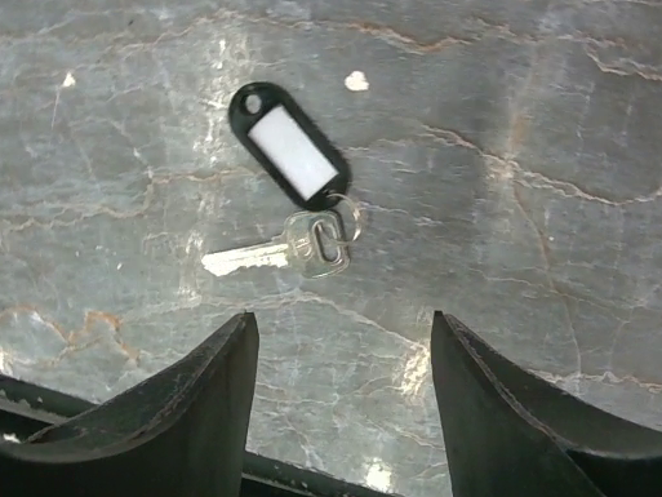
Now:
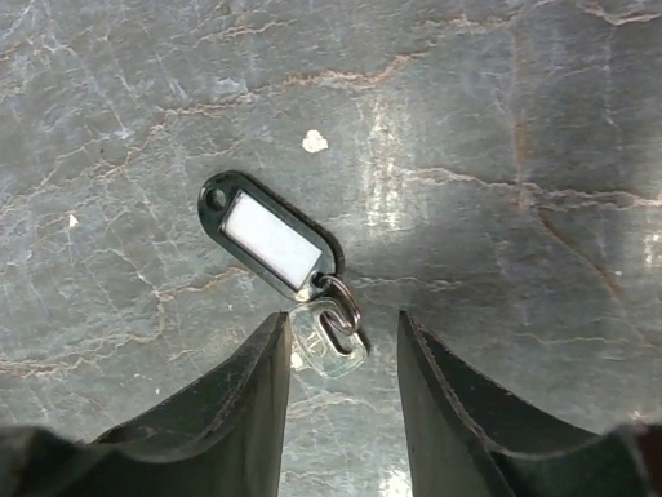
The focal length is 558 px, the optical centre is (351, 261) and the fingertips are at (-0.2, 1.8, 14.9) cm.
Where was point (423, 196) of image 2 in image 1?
[433, 150]
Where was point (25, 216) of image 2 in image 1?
[4, 59]
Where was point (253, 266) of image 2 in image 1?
[269, 171]
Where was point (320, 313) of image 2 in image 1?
[317, 224]
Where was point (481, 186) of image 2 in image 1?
[479, 154]
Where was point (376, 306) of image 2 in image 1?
[366, 227]
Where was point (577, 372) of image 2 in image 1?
[503, 303]
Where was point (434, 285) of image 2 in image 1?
[419, 220]
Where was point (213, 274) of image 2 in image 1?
[220, 169]
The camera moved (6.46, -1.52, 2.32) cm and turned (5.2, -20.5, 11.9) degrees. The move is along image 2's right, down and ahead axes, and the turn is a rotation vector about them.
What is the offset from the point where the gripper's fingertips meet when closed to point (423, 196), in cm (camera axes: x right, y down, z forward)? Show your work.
In image 1: (433, 150)
Lens distortion: small
With the camera's turn undone = (433, 150) rotated by (-5.2, 20.5, -11.9) degrees = (630, 154)
Shift in x = 630 - 423 = 207 px
Pixels from centre = 630 - 351 = 279 px
Depth = (focal length * move right - pixels from centre * move ahead) / shift = (558 * 6.46 - 279 * 2.32) / 207 = (3604.68 - 647.28) / 207 = 2957.4 / 207 = 14.3 cm
Right of the camera = (x - centre x) * depth / focal length = (423 - 351) * 14.3 / 558 = 1.8 cm
Down from the camera = (y - centre y) * depth / focal length = (196 - 261) * 14.3 / 558 = -1.7 cm
Offset = (right, down, depth) - fingertips = (1.8, -1.7, 14.3) - (-0.2, 1.8, 14.9) = (2.0, -3.5, -0.6) cm
Would closing now pinch that exact spot? no
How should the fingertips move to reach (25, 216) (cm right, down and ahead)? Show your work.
In image 1: (4, 59)
Lens distortion: small
With the camera's turn undone = (4, 59) rotated by (-5.2, 20.5, -11.9) degrees = (219, 183)
Shift in x = 219 - 25 = 194 px
Pixels from centre = 219 - 351 = -132 px
Depth = (focal length * move right - pixels from centre * move ahead) / shift = (558 * 6.46 - (-132) * 2.32) / 194 = (3604.68 - (-306.24)) / 194 = 3910.92 / 194 = 20.2 cm
Right of the camera = (x - centre x) * depth / focal length = (25 - 351) * 20.2 / 558 = -11.8 cm
Down from the camera = (y - centre y) * depth / focal length = (216 - 261) * 20.2 / 558 = -1.6 cm
Offset = (right, down, depth) - fingertips = (-11.8, -1.6, 20.2) - (-0.2, 1.8, 14.9) = (-11.6, -3.4, 5.3) cm
Would closing now pinch that exact spot? no
